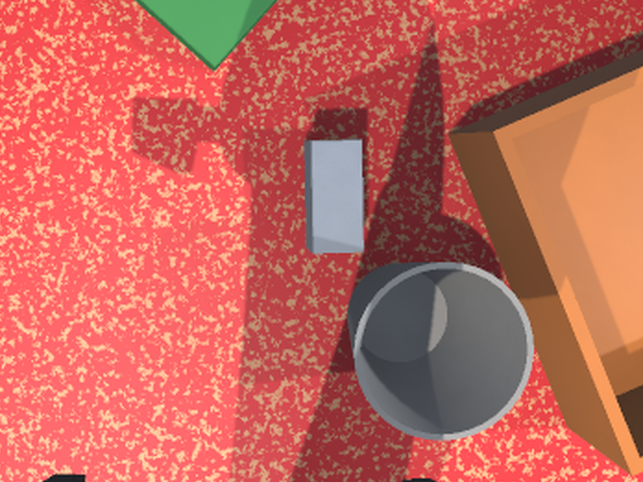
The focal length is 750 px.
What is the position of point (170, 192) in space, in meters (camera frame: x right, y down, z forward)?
(-0.085, -0.027, 0.414)

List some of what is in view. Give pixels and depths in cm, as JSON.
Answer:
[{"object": "cup", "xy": [438, 348], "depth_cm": 44.2}, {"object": "block", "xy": [333, 196], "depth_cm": 40.2}]

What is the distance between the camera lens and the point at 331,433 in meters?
0.447

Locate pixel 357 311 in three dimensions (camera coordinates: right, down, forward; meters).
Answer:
(0.017, 0.035, 0.382)

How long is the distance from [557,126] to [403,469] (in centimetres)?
21.6

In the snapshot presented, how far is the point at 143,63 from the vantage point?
40.2 cm

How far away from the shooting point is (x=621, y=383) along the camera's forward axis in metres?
0.468

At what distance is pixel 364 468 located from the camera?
0.453m

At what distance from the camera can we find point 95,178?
40.6 cm

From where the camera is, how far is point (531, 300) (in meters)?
0.429

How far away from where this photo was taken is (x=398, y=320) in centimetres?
44.0

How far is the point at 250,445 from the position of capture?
440 millimetres
